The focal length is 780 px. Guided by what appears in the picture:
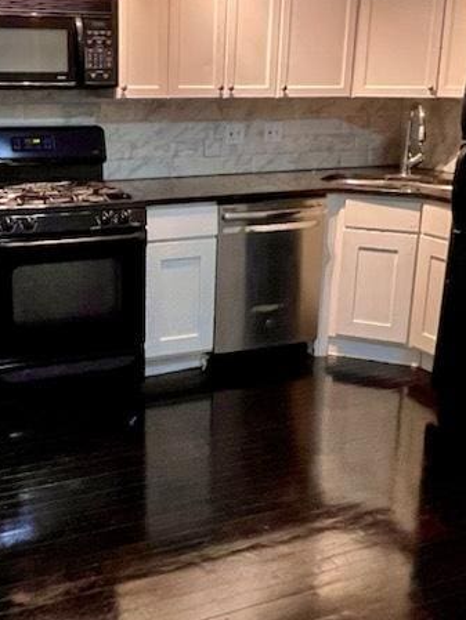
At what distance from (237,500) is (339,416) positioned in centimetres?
91

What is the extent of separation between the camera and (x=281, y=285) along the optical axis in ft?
13.1

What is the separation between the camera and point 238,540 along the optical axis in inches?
100

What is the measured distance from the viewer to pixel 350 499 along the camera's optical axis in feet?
9.34

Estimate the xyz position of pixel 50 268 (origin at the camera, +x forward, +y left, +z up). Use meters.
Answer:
(3.33, 0.79, 0.18)

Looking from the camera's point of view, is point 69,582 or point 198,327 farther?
point 198,327

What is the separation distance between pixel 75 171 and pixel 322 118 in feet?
5.07

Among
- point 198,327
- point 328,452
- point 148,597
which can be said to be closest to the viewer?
point 148,597

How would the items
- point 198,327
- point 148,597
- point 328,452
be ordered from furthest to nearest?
point 198,327 > point 328,452 > point 148,597

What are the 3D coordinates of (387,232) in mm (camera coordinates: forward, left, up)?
(4006, -771, 390)

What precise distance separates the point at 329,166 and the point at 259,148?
0.49m

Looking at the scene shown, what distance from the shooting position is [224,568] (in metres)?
2.40

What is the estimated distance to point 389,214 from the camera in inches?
157

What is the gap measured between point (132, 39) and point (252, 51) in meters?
0.65

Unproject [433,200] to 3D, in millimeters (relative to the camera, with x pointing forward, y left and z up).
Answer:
(3841, -953, 524)

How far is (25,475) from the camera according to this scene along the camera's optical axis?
9.45 ft

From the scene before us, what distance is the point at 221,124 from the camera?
13.9ft

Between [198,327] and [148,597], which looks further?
[198,327]

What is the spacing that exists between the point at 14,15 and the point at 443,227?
2.18m

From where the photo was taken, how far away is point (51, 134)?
12.2ft

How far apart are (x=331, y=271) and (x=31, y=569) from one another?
2.36 meters

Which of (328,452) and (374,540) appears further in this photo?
(328,452)

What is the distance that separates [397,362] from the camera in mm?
4205
